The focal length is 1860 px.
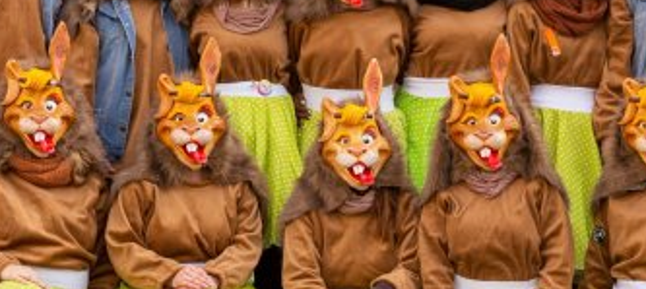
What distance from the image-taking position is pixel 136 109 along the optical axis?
6.20 m

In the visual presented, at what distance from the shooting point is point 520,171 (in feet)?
18.8

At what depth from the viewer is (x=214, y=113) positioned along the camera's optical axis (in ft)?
19.0

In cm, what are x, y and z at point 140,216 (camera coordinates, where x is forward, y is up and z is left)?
(580, -22, 57)

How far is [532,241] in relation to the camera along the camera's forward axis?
570 centimetres

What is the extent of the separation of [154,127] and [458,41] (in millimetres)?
1074

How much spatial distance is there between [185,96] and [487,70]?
0.94 m

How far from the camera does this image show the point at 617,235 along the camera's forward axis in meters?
5.77

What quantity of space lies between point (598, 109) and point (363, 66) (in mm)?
787

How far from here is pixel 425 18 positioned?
6.23 m

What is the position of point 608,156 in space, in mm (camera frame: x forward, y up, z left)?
(5810, -37, -897)

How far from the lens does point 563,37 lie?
6.17 metres

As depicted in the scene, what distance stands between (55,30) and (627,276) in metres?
2.00

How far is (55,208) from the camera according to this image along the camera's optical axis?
19.0ft

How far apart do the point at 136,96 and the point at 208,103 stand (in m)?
0.48

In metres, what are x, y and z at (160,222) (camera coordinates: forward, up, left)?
(5.79, -0.24, 0.50)

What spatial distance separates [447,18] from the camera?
6220 mm

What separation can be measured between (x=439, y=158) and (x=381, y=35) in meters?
0.59
